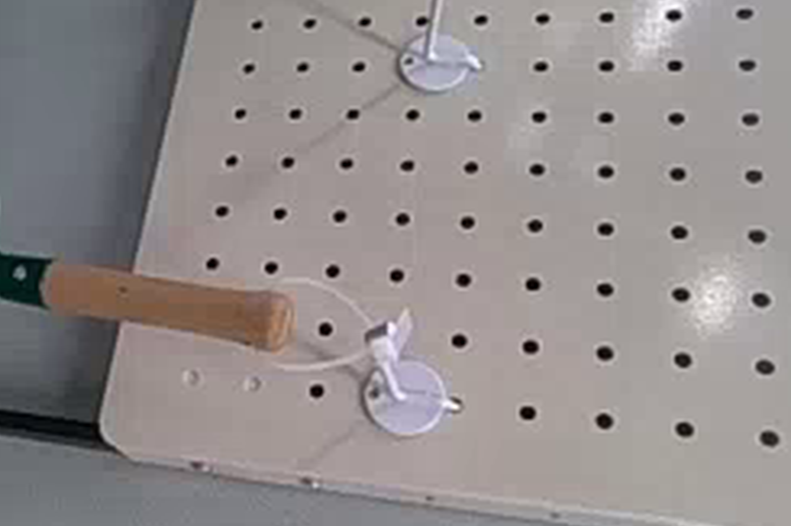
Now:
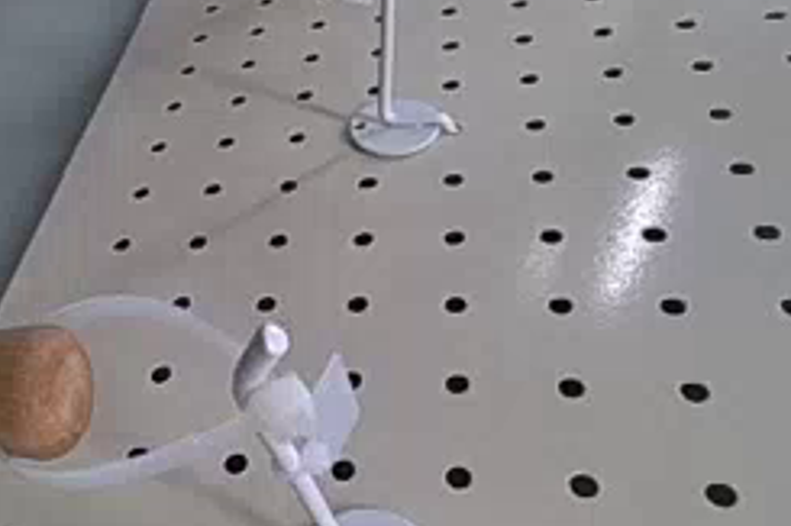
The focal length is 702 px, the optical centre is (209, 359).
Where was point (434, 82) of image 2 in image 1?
[468, 15]
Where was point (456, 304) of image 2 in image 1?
[468, 222]
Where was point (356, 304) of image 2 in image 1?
[401, 219]
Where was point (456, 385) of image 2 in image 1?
[463, 281]
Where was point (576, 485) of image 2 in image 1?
[526, 346]
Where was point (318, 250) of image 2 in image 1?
[375, 173]
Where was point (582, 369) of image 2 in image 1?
[542, 272]
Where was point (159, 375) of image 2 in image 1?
[270, 268]
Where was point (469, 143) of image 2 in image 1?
[490, 81]
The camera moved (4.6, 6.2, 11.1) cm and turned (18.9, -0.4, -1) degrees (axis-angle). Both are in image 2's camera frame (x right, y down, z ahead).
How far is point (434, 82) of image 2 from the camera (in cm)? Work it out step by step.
In image 1: (468, 15)
Lens distortion: small
With the camera's turn undone = (468, 15) rotated by (-18.9, 0.4, 1) degrees = (452, 274)
Shift in y = 274 − 82 = 192 px
Pixels from centre = 274 − 359 = -85 px
Depth = (focal length × move down − pixels from centre × move ahead) ÷ shift = (702 × 6.2 − (-85) × 11.1) ÷ 192 = (4352.4 − (-943.5)) ÷ 192 = 5295.9 ÷ 192 = 27.6 cm
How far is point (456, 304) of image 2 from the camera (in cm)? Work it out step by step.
In image 1: (468, 222)
Lens distortion: small
With the camera's turn undone = (468, 222) rotated by (-18.9, 0.4, 1) degrees = (472, 460)
Shift in y = 460 − 304 = 156 px
Pixels from centre = 460 − 359 = 101 px
Depth = (focal length × move down − pixels from centre × move ahead) ÷ shift = (702 × 6.2 − 101 × 11.1) ÷ 156 = (4352.4 − 1121.1) ÷ 156 = 3231.3 ÷ 156 = 20.7 cm
